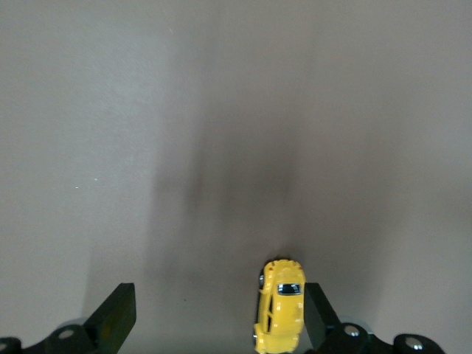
What distance along the pointing axis separates the jaws from the yellow beetle car at (280, 306)? (Unit: inches)
Answer: 4
Is the yellow beetle car at (280, 306) right of the gripper or left of it?
Answer: right
tell me up or down in the wrist image to point at the yellow beetle car at (280, 306)
Answer: down
